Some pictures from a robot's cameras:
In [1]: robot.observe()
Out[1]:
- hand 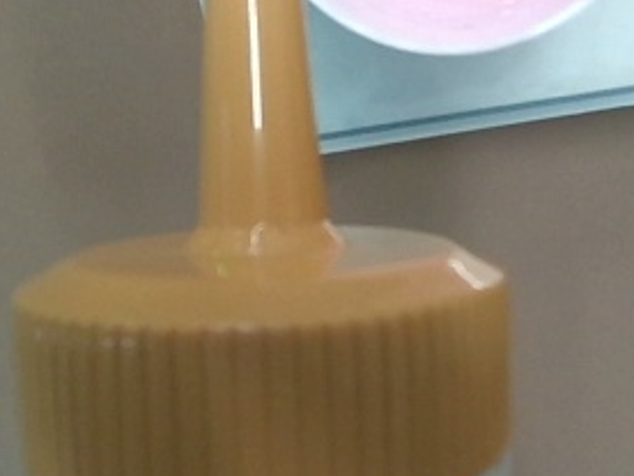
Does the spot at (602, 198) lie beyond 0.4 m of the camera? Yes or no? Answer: no
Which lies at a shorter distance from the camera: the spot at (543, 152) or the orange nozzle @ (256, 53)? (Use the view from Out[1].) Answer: the orange nozzle @ (256, 53)
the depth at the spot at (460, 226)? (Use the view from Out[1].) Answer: 0.296 m
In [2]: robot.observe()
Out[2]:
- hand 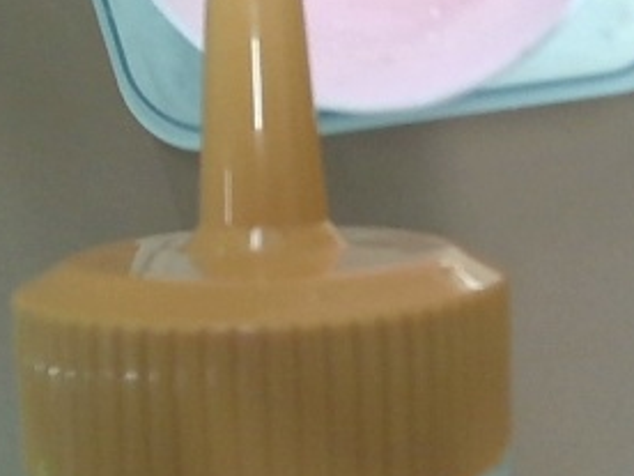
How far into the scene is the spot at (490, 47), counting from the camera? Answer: 0.211 m
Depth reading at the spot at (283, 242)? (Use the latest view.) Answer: 0.093 m
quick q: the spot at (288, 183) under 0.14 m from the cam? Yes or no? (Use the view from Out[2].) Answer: yes
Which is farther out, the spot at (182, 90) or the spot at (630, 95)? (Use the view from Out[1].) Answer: the spot at (182, 90)
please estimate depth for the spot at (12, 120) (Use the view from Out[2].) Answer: 0.290 m
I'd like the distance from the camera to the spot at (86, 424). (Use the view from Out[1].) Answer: 0.076 m
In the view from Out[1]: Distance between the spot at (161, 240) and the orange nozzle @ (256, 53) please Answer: 0.195 m
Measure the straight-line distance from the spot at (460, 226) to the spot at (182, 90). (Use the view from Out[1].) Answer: 0.104 m
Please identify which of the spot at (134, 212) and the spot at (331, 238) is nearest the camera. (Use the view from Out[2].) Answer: the spot at (331, 238)
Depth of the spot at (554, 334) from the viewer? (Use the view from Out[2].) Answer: 0.283 m
